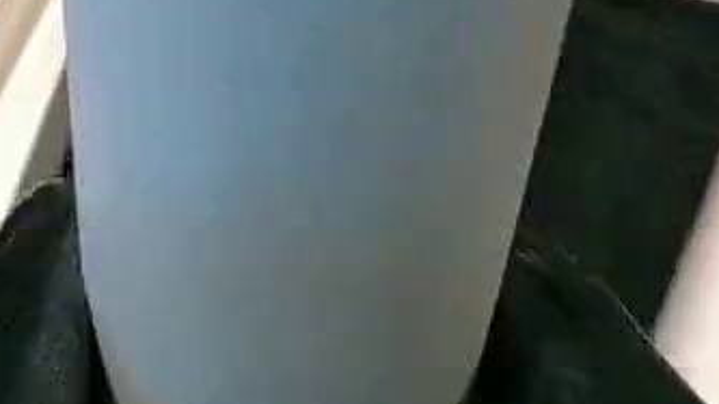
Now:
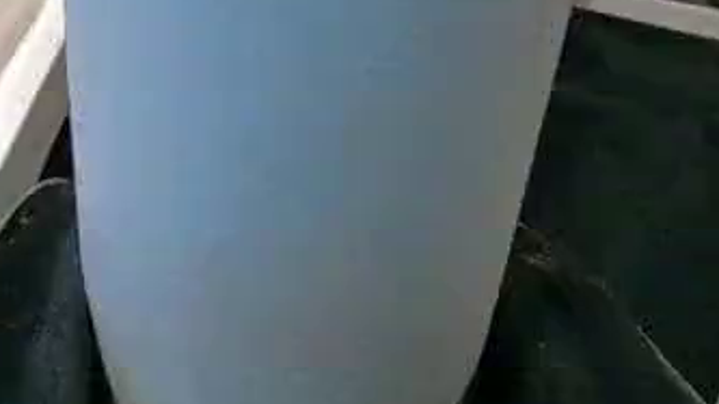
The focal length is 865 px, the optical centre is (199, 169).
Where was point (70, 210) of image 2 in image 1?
on the gripper
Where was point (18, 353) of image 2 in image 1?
on the gripper
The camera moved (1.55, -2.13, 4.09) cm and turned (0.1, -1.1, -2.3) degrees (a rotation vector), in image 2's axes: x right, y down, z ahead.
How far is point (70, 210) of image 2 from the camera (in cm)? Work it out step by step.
Same point in image 1: it moves with the camera, so can't triangulate
Estimated depth ≈ 7.7 cm
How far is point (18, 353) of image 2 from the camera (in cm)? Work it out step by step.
Same point in image 1: it moves with the camera, so can't triangulate
Estimated depth ≈ 6.1 cm
